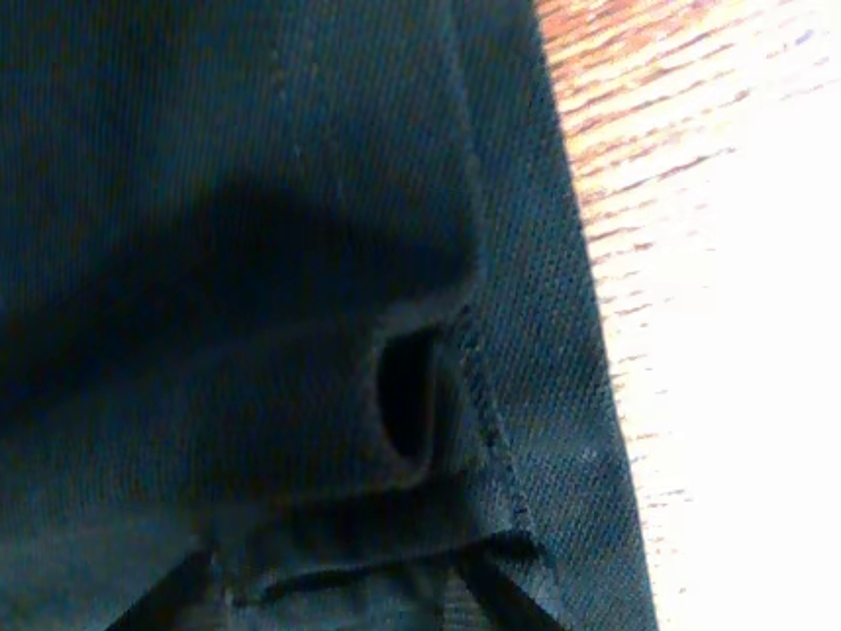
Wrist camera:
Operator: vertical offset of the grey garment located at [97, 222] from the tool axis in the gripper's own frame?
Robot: up by 5.0 centimetres
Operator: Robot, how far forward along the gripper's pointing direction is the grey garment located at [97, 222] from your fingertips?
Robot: 1.7 centimetres
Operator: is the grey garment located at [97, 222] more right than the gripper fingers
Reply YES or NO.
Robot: NO
